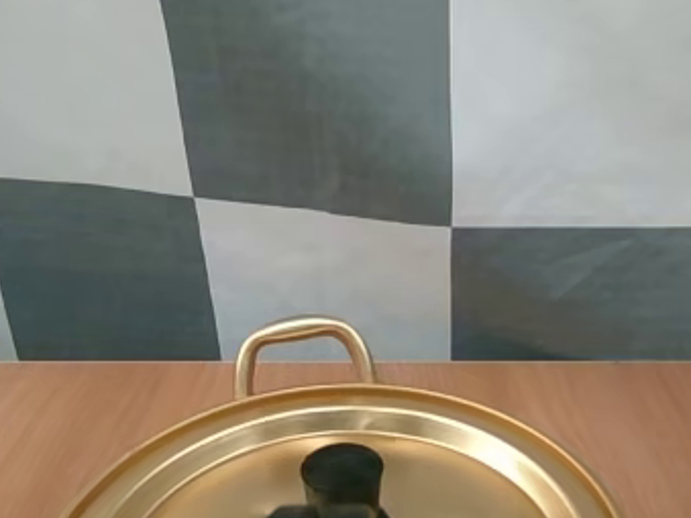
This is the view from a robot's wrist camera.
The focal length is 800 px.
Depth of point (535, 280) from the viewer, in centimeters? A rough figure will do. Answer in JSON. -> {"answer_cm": 45}
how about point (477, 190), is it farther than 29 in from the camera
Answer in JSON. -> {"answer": false}
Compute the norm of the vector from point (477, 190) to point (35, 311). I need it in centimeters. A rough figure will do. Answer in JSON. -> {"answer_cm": 32}
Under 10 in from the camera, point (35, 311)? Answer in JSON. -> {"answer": false}
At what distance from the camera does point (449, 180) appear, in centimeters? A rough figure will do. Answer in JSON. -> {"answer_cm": 45}
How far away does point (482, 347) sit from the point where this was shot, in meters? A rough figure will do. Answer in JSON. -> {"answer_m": 0.47}
